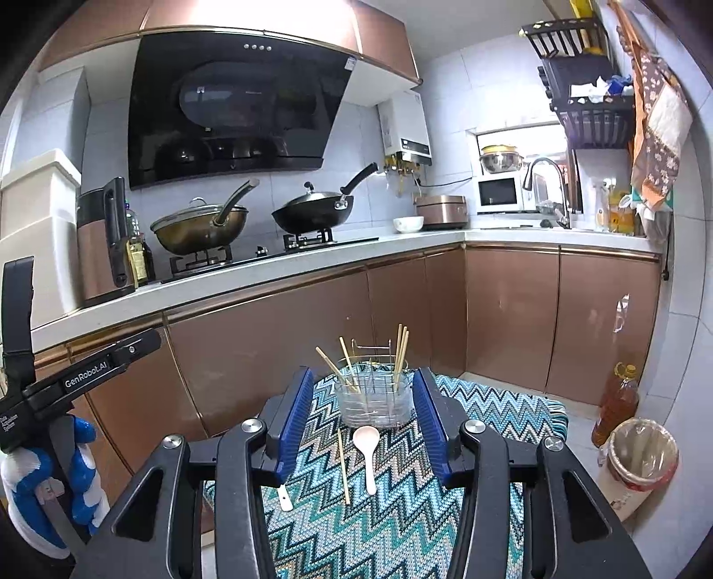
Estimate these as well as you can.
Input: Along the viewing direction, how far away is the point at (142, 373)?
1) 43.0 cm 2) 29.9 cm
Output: 1
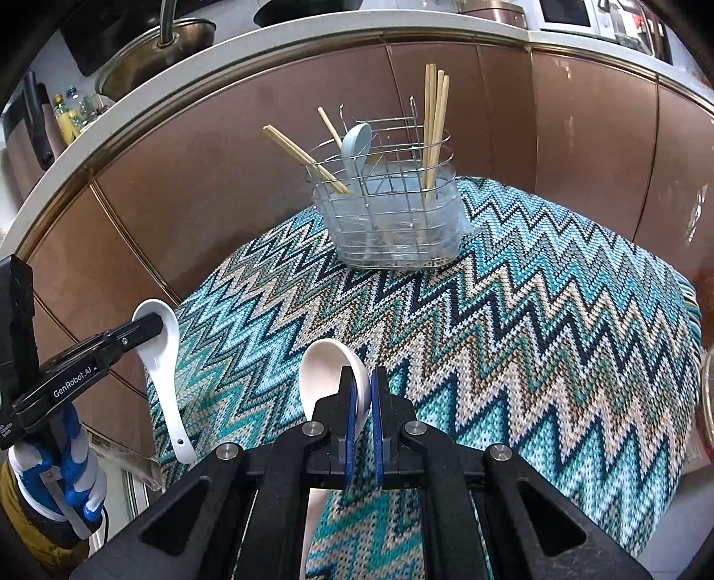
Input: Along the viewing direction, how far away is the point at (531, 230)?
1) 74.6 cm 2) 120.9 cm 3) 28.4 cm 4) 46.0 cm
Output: 3
